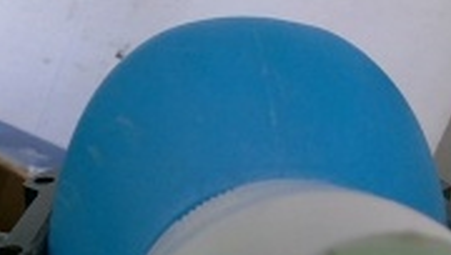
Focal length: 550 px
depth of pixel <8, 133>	365 mm
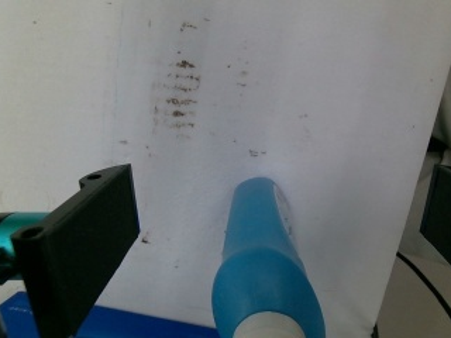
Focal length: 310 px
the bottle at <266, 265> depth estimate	144 mm
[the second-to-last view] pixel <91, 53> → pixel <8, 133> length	99 mm
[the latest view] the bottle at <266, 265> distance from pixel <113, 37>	251 mm
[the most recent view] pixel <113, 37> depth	288 mm
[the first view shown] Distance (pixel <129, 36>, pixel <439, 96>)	247 mm
